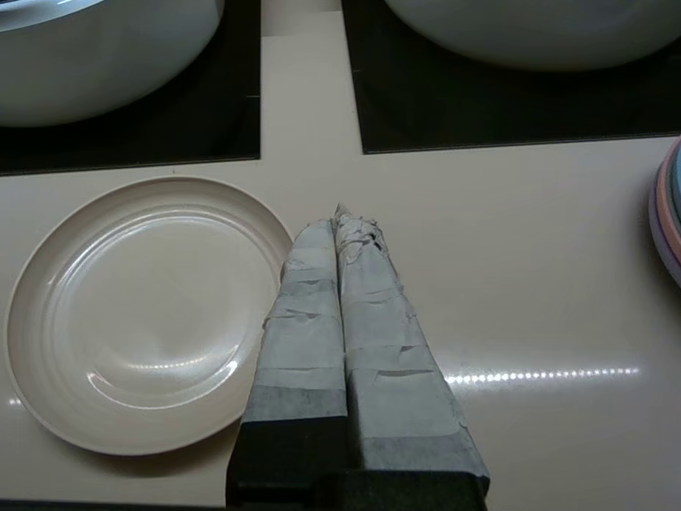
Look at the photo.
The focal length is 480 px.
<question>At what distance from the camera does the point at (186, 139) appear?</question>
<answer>Roughly 408 millimetres from the viewpoint.</answer>
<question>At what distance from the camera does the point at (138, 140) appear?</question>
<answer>Roughly 404 millimetres from the viewpoint.</answer>
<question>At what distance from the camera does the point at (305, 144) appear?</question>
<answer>Roughly 415 millimetres from the viewpoint.</answer>
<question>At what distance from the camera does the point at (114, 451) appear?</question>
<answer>Roughly 260 millimetres from the viewpoint.</answer>
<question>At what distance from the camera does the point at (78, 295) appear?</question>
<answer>Roughly 322 millimetres from the viewpoint.</answer>
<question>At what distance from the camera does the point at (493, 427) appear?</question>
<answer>Roughly 299 millimetres from the viewpoint.</answer>
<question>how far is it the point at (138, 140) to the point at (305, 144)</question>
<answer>Roughly 146 millimetres.</answer>
